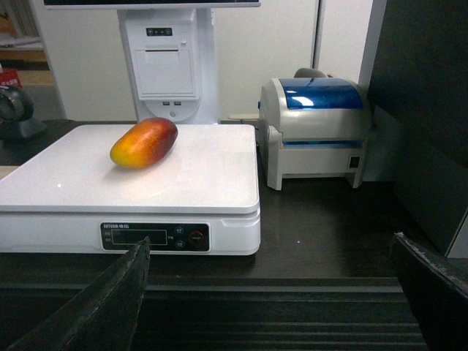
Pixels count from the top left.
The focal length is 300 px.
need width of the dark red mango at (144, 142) approximately 60 mm
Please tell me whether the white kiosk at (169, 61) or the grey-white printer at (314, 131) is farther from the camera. the white kiosk
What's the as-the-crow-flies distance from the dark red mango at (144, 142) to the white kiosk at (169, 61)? approximately 244 mm
